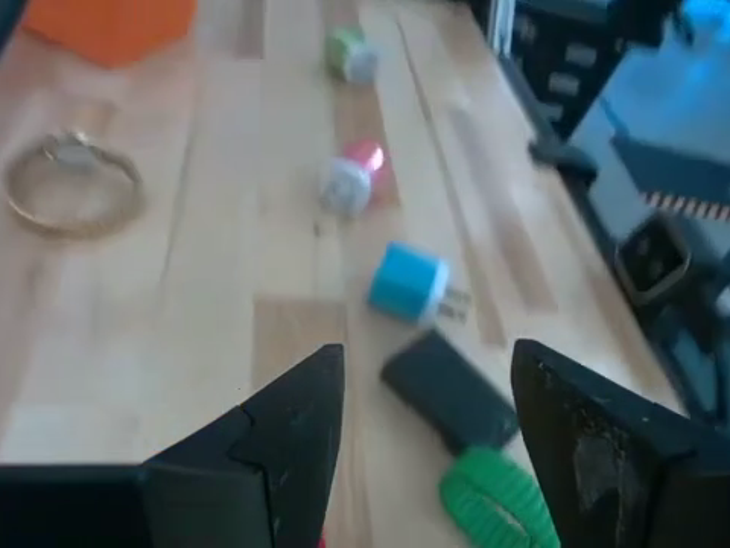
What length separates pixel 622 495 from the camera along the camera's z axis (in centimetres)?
6.4

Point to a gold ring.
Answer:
(75, 177)

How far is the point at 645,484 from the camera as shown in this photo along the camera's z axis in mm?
59

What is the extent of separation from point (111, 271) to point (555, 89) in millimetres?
626

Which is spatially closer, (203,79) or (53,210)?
(53,210)

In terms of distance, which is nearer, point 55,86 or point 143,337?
point 143,337

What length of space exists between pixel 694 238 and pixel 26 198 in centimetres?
36.6

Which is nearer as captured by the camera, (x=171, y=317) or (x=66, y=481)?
(x=66, y=481)

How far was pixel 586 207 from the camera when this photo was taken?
1.210 feet

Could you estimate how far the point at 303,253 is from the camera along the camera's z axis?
27.3 centimetres

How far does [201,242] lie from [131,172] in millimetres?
56

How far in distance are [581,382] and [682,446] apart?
21mm

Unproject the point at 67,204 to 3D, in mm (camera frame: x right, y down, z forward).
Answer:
(-151, -35, 256)

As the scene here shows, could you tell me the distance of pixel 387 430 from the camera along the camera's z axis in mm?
218

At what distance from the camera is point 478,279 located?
0.292m

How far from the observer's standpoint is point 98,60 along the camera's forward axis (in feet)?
1.073

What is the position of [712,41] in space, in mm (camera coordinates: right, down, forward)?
(2802, -1871, 3805)

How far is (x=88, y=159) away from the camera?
27.9cm
